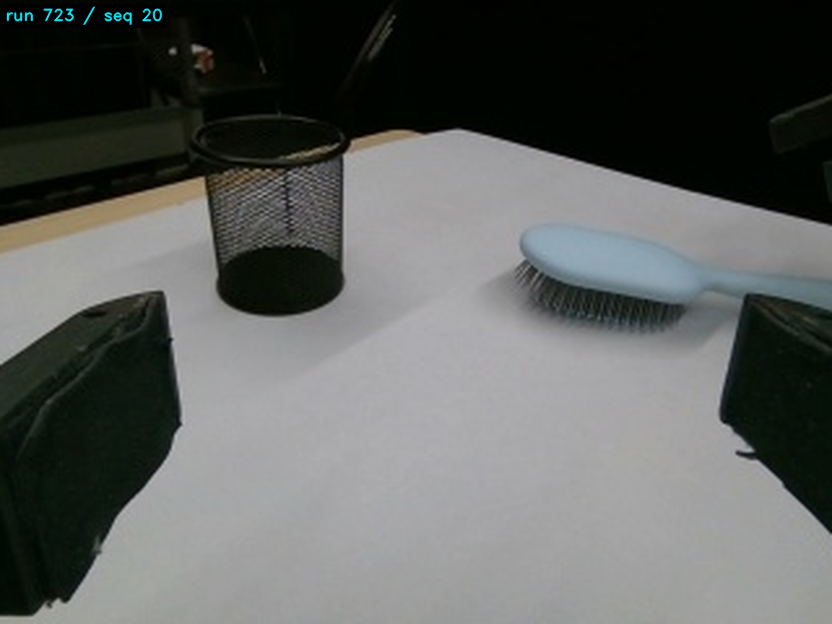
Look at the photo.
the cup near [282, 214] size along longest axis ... 12.7 cm
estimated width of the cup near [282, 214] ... 7.4 cm
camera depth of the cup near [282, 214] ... 31.2 cm
